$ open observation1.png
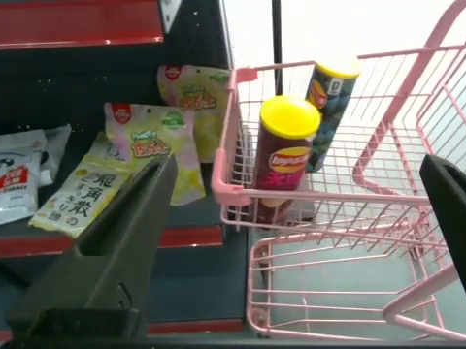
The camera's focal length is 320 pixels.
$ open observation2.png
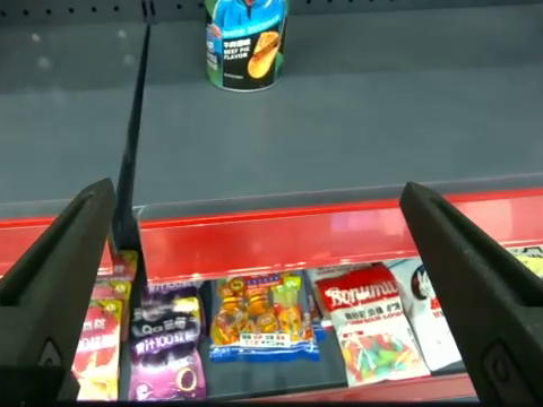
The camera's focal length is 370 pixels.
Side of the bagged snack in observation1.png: left.
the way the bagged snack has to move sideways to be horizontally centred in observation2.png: left.
